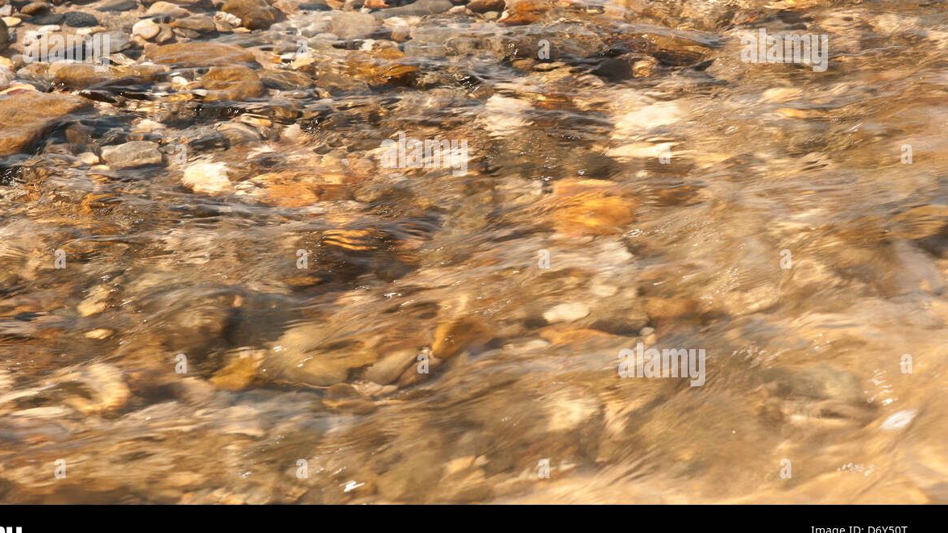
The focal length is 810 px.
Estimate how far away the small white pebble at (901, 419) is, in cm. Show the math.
Edge pixels: (880, 426), (917, 414)
True size ≈ 10.1 cm
Apparent size = √((917 − 880)² + (426 − 414)²) = 39 px
Depth = focal length × true size / apparent size = 810 × 10.1 / 39 = 209.8 cm
